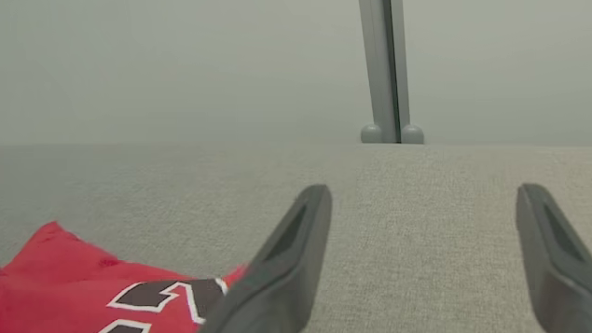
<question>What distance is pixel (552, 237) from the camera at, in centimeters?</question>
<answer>about 8.0 cm</answer>
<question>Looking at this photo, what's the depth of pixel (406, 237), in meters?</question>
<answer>about 0.320 m</answer>
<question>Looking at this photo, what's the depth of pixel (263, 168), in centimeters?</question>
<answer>about 46.2 cm</answer>
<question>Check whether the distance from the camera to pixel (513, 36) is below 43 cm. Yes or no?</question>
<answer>no</answer>
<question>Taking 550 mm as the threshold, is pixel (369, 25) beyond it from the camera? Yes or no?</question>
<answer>yes</answer>
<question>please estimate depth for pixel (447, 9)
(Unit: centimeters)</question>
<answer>about 67.1 cm</answer>
